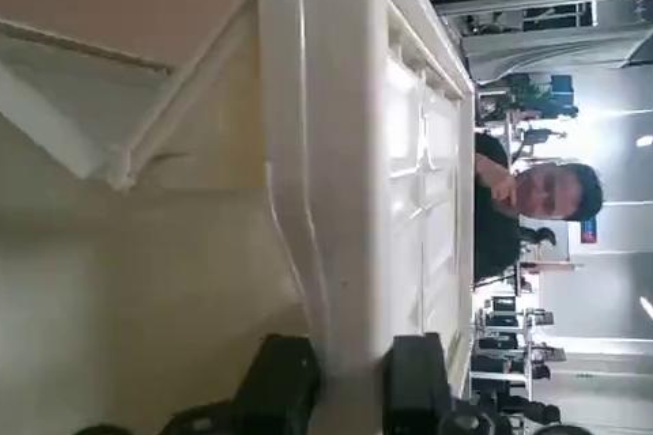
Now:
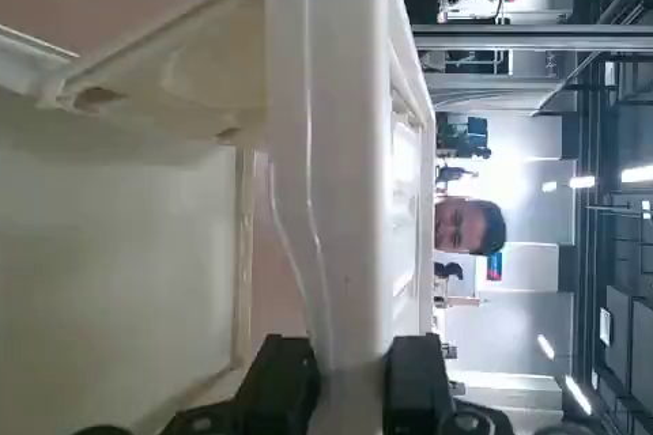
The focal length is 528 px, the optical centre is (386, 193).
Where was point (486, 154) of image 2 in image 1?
[573, 112]
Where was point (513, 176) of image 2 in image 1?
[604, 133]
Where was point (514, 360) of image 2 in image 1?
[616, 325]
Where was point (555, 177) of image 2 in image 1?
[651, 130]
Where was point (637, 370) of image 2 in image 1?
out of view
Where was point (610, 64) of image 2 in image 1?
out of view
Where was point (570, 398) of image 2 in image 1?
out of view
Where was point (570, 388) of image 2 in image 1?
out of view
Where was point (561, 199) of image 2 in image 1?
out of view
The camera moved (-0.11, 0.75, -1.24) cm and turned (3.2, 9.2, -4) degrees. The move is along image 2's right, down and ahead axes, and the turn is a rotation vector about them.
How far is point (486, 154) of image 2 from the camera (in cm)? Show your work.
Same point in image 1: (573, 112)
Lens distortion: small
Corrected for the turn = (573, 112) rotated by (-3.2, -9.2, 4) degrees = (485, 154)
Parallax in x = 485 − 486 = -1 px, too small to triangulate
Depth by eye ≈ 684.6 cm
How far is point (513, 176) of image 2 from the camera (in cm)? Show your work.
Same point in image 1: (604, 133)
Lens distortion: small
Corrected for the turn = (604, 133) rotated by (-3.2, -9.2, 4) degrees = (512, 177)
Parallax in x = 512 − 513 = -1 px, too small to triangulate
Depth by eye ≈ 680.5 cm
